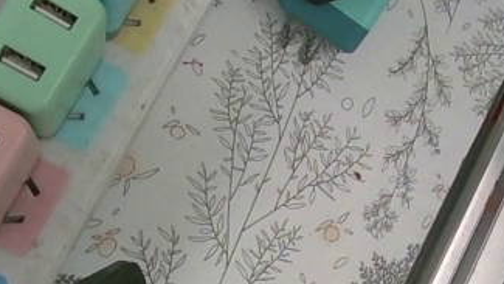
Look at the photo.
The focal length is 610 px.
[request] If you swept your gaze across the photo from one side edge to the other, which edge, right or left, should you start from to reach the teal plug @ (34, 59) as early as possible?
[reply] left
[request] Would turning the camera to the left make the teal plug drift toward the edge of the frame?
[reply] no
